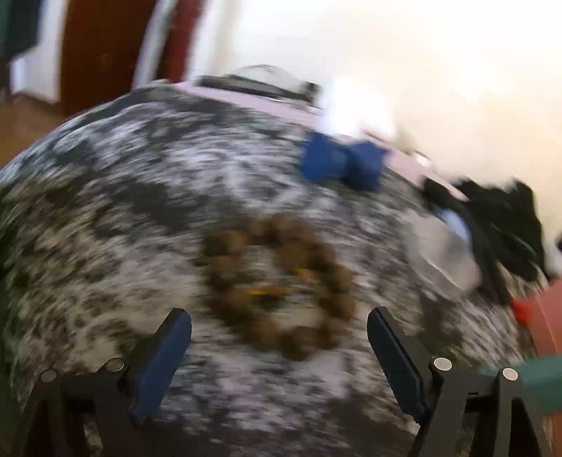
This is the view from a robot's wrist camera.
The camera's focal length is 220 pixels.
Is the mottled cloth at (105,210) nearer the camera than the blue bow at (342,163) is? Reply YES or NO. YES
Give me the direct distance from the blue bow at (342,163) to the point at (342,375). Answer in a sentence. The actual distance between the blue bow at (342,163) and the point at (342,375) is close to 18.9 cm.
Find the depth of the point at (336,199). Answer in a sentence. The range from the camera to the point at (336,199) is 22.7 cm.
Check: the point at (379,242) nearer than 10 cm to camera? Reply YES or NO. NO
